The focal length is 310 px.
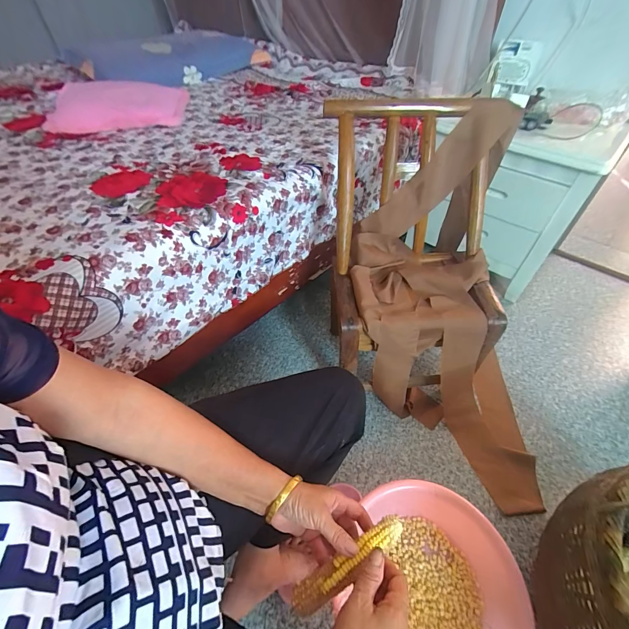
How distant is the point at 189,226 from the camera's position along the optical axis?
0.59 m

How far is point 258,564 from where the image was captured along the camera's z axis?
515mm

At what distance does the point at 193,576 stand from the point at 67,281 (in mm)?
445

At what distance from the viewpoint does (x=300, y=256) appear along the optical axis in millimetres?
863

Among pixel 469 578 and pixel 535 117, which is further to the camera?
pixel 535 117

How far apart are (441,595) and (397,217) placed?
0.77m

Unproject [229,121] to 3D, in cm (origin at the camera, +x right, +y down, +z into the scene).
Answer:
(-26.9, -61.7, 99.4)

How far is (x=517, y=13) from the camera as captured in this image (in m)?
0.90

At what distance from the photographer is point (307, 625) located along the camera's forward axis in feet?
1.85

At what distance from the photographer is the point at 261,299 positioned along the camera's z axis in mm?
824

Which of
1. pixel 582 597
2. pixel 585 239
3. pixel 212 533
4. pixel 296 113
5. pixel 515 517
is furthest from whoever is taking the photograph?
pixel 585 239

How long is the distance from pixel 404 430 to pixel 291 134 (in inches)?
34.31

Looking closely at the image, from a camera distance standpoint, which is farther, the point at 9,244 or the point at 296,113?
the point at 296,113

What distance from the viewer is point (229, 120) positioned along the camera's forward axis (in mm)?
998

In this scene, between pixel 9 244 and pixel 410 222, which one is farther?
pixel 410 222

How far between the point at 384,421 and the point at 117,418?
0.65m

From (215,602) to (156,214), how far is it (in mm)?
581

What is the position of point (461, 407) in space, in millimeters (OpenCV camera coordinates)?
(381, 239, 807)

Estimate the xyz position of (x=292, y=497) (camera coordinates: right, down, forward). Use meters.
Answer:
(-0.026, 0.215, 0.371)

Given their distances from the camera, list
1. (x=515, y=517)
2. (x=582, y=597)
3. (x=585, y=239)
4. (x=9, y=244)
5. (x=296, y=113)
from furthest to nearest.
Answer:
(x=585, y=239) > (x=296, y=113) > (x=515, y=517) > (x=9, y=244) > (x=582, y=597)

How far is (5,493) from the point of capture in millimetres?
159

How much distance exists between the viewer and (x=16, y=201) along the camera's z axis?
634 millimetres

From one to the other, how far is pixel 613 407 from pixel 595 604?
0.65 m
